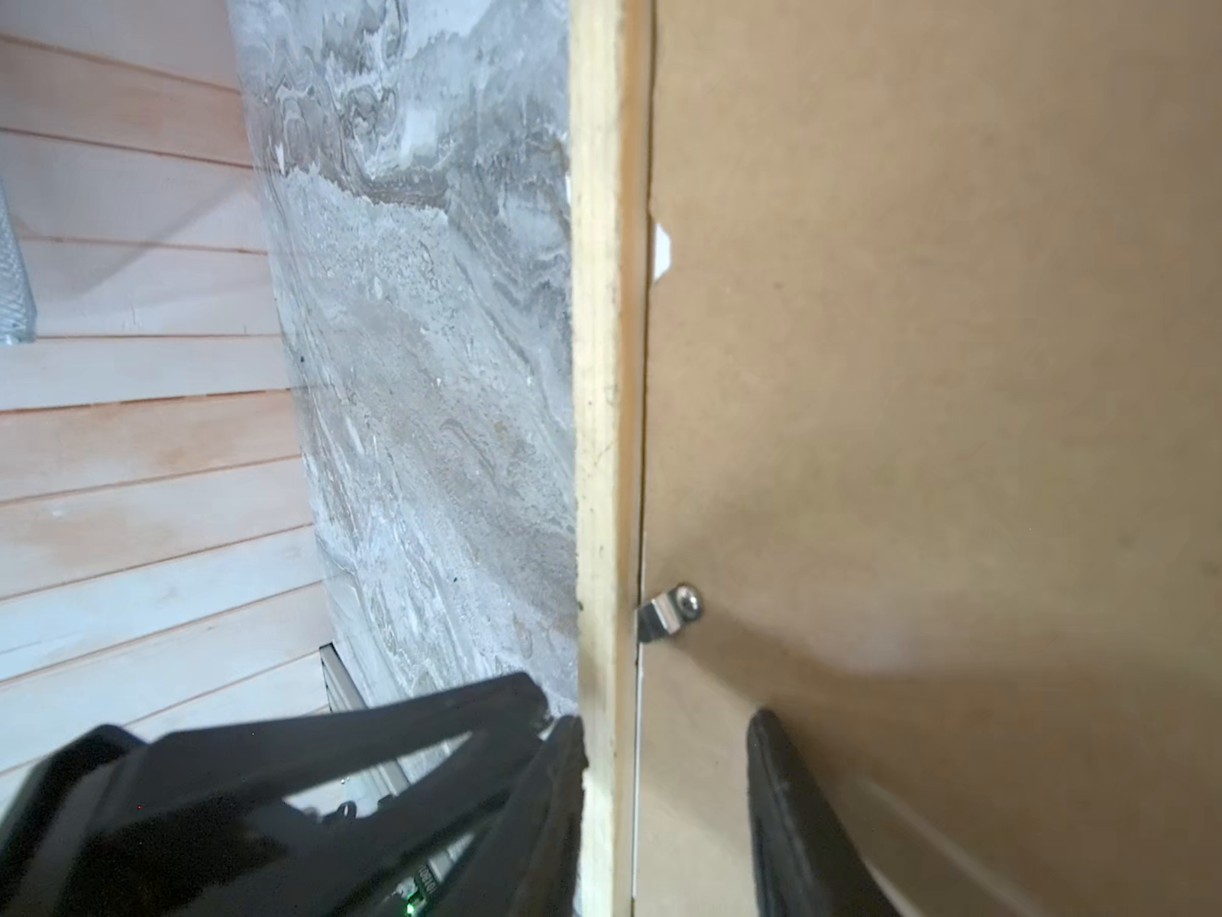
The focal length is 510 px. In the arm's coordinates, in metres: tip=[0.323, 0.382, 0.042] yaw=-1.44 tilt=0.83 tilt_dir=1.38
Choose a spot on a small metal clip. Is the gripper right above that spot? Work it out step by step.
Small metal clip: at (672, 609)
Spot straight below the gripper: (712, 701)
Gap right in the picture ≈ -0.011 m
Gap up in the picture ≈ 0.016 m
Picture right, in the arm's axes = (cos(yaw), sin(yaw)) = (cos(-1.44), sin(-1.44)) = (0.130, -0.991)
Picture up, in the arm's axes = (-sin(yaw), cos(yaw)) = (0.991, 0.130)
Move = gap right × picture right + gap up × picture up = -0.011 × (0.130, -0.991) + 0.016 × (0.991, 0.130) = (0.014, 0.013) m
Target = tip + move = (0.323, 0.382) + (0.014, 0.013) = (0.337, 0.395) m
Distance to move = √(0.014² + 0.013²) = 0.019 m
Lined up (within 0.02 m)? 0.019 < 0.02, so yes
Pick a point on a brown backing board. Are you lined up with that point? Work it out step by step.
Brown backing board: at (1039, 396)
Spot straight below the gripper: (712, 701)
Gap right in the picture ≈ 0.047 m
Gap up in the picture ≈ 0.063 m
Picture right, in the arm's axes = (cos(yaw), sin(yaw)) = (cos(-1.44), sin(-1.44)) = (0.130, -0.991)
Picture up, in the arm's axes = (-sin(yaw), cos(yaw)) = (0.991, 0.130)
Move = gap right × picture right + gap up × picture up = 0.047 × (0.130, -0.991) + 0.063 × (0.991, 0.130) = (0.069, -0.038) m
Target = tip + move = (0.323, 0.382) + (0.069, -0.038) = (0.392, 0.344) m
Distance to move = √(0.069² + (-0.038)²) = 0.079 m
Lined up (within 0.02 m)? 0.079 ≥ 0.02, so no
